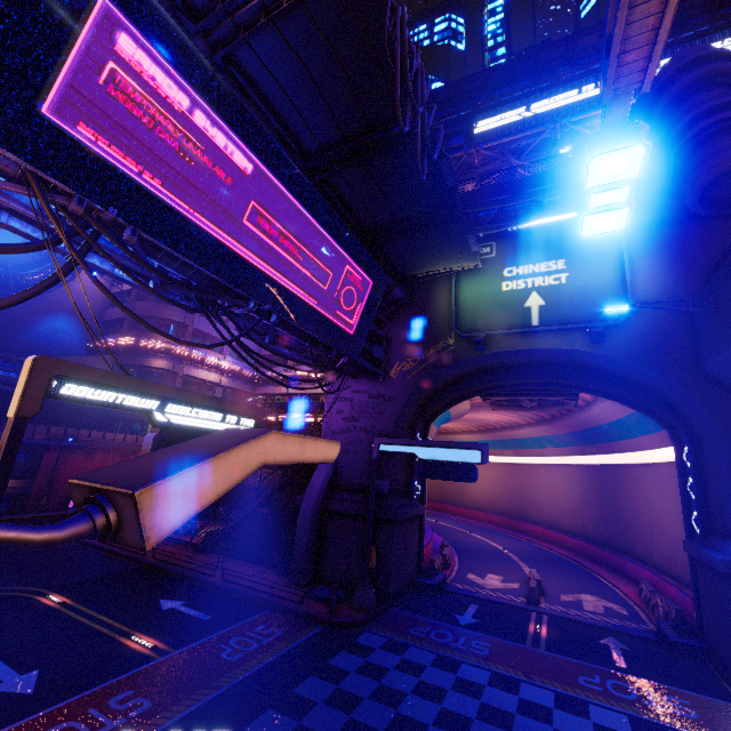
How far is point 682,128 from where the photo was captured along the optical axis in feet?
49.5

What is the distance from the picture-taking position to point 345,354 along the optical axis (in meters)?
16.8

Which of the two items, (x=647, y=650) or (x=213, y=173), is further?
(x=647, y=650)

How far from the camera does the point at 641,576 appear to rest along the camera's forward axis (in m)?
23.2

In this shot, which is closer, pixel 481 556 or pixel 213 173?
pixel 213 173

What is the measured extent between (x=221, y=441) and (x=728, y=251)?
18461 millimetres

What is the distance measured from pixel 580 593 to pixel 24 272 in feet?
138

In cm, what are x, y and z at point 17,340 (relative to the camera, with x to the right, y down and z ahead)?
(-2933, -207, 3083)

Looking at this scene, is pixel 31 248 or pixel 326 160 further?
pixel 326 160

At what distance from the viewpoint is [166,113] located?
818 cm

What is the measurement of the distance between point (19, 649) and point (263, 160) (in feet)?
53.0

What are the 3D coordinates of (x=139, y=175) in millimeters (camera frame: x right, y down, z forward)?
(-4981, -4199, 8070)

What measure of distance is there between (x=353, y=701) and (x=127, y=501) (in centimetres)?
1222

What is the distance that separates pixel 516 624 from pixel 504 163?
140ft

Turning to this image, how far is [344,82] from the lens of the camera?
382 inches

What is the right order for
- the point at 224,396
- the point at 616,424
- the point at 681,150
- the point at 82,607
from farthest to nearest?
the point at 224,396, the point at 616,424, the point at 681,150, the point at 82,607

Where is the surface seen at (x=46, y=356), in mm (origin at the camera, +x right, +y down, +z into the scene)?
(-5142, -138, 5887)

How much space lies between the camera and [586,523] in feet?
105

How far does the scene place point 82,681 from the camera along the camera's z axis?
9.72 metres

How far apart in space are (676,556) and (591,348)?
45.3ft

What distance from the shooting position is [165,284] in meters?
10.9

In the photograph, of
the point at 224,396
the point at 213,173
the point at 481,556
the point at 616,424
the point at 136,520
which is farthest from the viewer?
the point at 224,396

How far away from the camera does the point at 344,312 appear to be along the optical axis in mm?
15594
